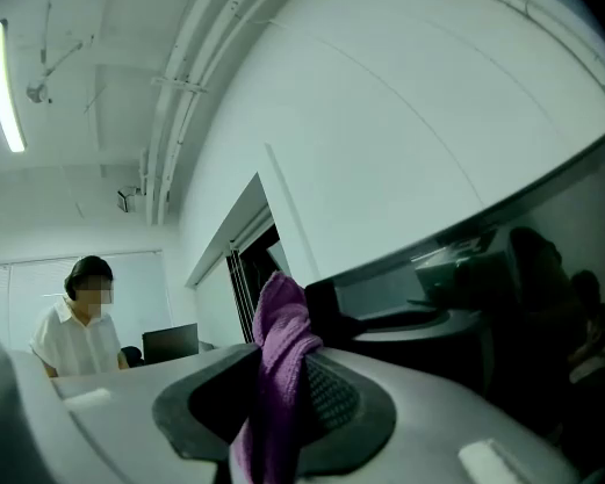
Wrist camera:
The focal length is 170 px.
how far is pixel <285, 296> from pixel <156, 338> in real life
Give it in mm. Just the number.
355
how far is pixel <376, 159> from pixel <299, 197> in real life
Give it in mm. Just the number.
292
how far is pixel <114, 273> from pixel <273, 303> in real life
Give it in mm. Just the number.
2926
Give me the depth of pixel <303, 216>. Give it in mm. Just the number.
622
